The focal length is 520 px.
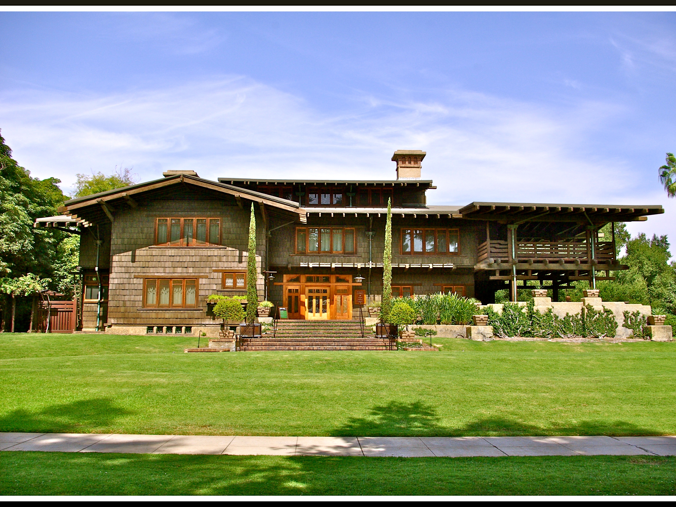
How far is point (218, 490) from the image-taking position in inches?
236

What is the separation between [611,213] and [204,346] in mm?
21505

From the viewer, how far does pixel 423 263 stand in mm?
28932

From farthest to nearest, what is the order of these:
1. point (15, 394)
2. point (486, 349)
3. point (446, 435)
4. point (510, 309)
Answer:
point (510, 309), point (486, 349), point (15, 394), point (446, 435)

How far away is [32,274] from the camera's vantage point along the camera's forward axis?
30.6 m

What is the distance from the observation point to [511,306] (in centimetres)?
2403

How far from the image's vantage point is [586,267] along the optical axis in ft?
91.3

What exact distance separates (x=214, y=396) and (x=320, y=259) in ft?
56.4

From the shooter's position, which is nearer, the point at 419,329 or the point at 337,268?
the point at 419,329

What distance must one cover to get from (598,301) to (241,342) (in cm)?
1660

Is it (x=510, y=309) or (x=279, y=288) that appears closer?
(x=510, y=309)

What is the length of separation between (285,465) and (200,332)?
61.5ft

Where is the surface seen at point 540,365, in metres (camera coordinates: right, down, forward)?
(6.45, 3.58, 16.49)

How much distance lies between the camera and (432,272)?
96.4 ft

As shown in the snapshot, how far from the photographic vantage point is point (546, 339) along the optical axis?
23205 millimetres

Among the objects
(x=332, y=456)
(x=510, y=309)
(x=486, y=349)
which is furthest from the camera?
(x=510, y=309)

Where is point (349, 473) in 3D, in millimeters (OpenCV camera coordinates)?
(147, 2859, 6749)

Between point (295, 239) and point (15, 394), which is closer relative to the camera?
point (15, 394)

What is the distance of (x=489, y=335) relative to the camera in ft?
75.2

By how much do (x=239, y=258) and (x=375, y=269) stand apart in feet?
24.9

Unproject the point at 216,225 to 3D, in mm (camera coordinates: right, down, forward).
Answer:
(-6070, -1413, 26242)

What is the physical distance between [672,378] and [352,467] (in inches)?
465

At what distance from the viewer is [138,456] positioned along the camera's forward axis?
7657 millimetres
